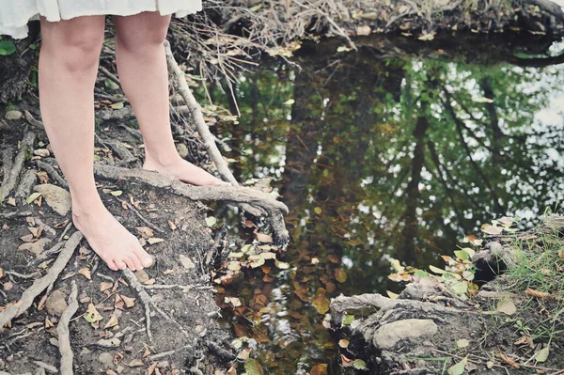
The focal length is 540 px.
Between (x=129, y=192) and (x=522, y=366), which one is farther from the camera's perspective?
(x=129, y=192)

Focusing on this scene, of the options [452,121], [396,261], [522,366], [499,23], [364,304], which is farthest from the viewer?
[499,23]

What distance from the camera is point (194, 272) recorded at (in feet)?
8.38

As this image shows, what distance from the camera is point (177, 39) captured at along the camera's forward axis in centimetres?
425

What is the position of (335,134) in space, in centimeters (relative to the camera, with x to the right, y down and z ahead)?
(41, -40, 418)

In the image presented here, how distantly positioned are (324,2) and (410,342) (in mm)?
4341

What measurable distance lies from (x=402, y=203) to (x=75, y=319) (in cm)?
213

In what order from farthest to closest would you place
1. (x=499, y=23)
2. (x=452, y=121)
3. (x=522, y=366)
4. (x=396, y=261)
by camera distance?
(x=499, y=23) > (x=452, y=121) > (x=396, y=261) > (x=522, y=366)

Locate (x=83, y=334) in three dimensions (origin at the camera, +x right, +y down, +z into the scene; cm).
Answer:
(-78, 57, 212)

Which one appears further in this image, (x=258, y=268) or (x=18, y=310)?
(x=258, y=268)

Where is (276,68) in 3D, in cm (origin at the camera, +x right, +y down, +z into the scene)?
(-5, -118, 536)

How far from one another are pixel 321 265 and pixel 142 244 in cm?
96

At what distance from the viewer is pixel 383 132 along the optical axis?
14.0 feet

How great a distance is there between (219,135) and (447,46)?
3325 mm

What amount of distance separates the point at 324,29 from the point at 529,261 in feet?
14.5

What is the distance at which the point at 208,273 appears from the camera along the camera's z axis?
2.70m

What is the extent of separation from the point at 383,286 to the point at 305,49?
143 inches

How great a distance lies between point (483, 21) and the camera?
6.57 metres

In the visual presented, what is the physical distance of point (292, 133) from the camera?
416 centimetres

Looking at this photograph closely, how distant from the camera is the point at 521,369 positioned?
200 centimetres

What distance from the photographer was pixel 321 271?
9.46ft

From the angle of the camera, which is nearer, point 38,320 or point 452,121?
point 38,320

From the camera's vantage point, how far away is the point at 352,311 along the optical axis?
2.62m
